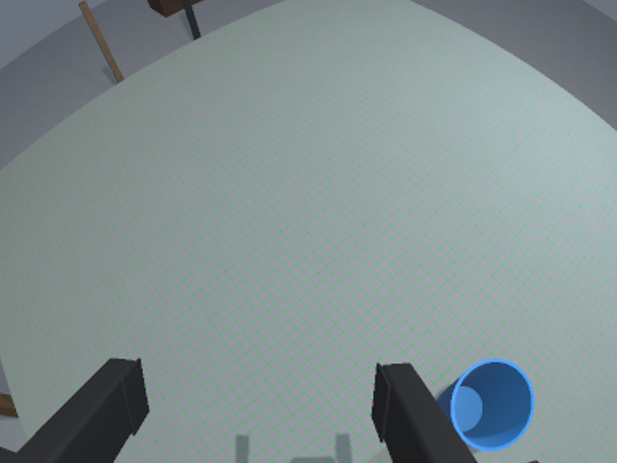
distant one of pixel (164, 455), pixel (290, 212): Pixel (290, 212).
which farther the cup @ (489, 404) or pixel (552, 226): Pixel (552, 226).
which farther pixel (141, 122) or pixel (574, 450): Pixel (141, 122).
